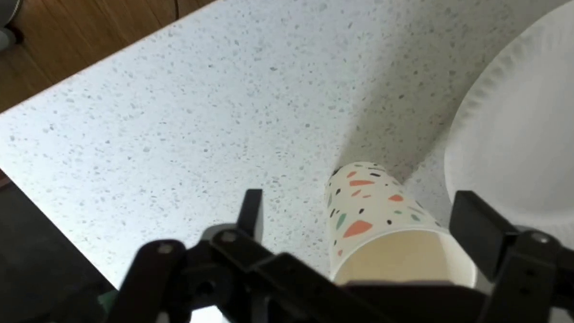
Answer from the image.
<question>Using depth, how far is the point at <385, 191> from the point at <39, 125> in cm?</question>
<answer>25.8</answer>
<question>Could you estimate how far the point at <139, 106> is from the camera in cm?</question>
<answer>26.5</answer>
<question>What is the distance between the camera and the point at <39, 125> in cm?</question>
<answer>26.8</answer>
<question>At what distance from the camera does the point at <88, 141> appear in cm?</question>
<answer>27.5</answer>
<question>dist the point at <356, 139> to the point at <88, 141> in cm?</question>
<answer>20.9</answer>
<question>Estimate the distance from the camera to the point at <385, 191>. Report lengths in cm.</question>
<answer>23.1</answer>
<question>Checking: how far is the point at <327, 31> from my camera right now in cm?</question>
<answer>24.3</answer>
